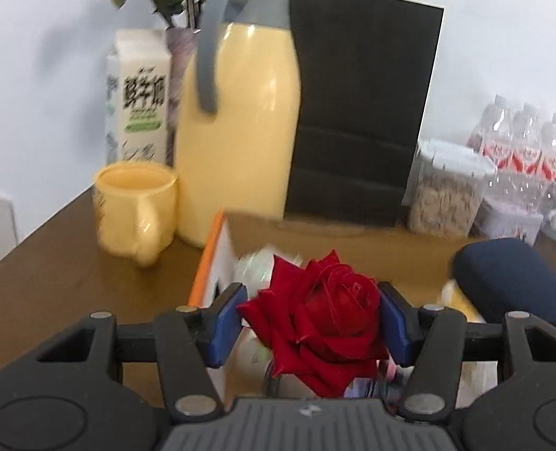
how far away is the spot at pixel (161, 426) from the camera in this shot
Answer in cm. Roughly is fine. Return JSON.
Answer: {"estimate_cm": 6}
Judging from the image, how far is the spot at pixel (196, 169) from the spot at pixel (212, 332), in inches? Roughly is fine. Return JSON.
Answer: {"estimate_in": 13}
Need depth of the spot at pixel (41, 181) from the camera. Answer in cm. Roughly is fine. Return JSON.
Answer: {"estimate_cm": 74}
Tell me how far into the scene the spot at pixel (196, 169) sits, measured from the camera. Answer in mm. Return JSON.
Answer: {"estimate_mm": 412}
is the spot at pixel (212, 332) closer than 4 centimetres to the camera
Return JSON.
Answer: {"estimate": false}
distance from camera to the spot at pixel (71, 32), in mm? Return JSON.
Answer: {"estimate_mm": 595}
